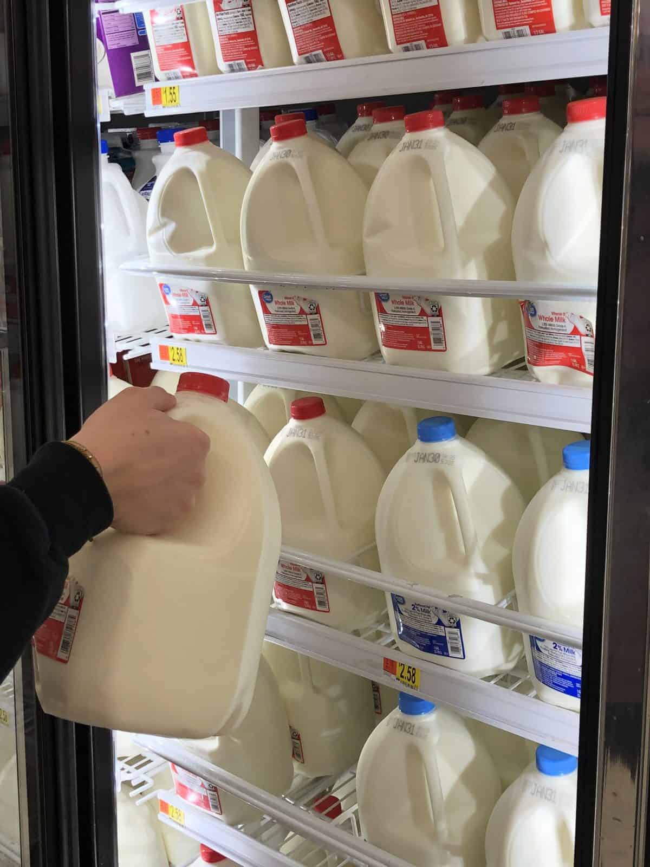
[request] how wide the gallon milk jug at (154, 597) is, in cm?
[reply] Roughly 14.0 cm.
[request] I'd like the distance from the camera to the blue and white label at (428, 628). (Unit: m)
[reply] Roughly 1.161 m.
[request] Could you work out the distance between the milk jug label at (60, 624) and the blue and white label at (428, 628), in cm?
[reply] Roughly 31.7 cm.
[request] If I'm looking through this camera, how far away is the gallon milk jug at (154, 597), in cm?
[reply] Roughly 97.8 cm.
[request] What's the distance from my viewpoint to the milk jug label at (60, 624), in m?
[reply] Roughly 0.996 m.
